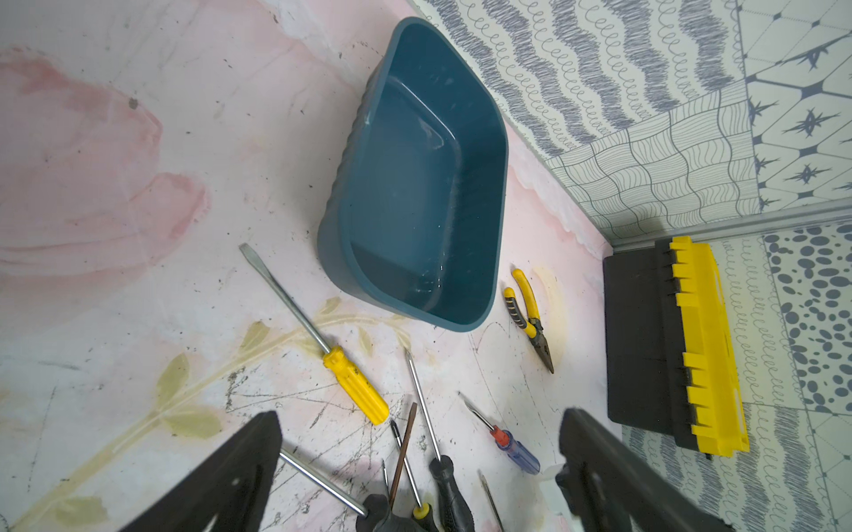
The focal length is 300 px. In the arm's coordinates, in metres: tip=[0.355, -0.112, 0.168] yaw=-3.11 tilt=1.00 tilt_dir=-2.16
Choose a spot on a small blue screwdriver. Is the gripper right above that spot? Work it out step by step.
Small blue screwdriver: at (510, 446)
Spot straight below the gripper: (273, 389)
Gap right in the picture ≈ 0.259 m
Gap up in the picture ≈ -0.073 m
Picture right, in the arm's axes = (cos(yaw), sin(yaw)) = (cos(-3.11), sin(-3.11)) = (-1.000, -0.032)
Picture up, in the arm's axes = (-sin(yaw), cos(yaw)) = (0.032, -1.000)
Move = gap right * picture right + gap up * picture up = 0.259 * (-1.000, -0.032) + (-0.073) * (0.032, -1.000) = (-0.261, 0.065) m
Goal = tip + move = (0.355, -0.112) + (-0.261, 0.065) = (0.094, -0.047) m
Length of the move = sqrt((-0.261)^2 + 0.065^2) = 0.269 m
Lined up (within 0.02 m)? 0.269 >= 0.02, so no
